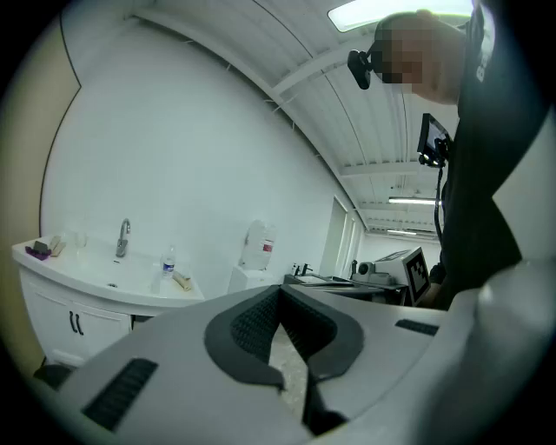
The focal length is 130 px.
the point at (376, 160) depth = 1928 millimeters
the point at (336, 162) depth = 2346 millimeters
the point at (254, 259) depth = 1142 millimeters
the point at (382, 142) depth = 1532 millimeters
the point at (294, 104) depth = 1430 millimeters
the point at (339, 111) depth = 1360 millimeters
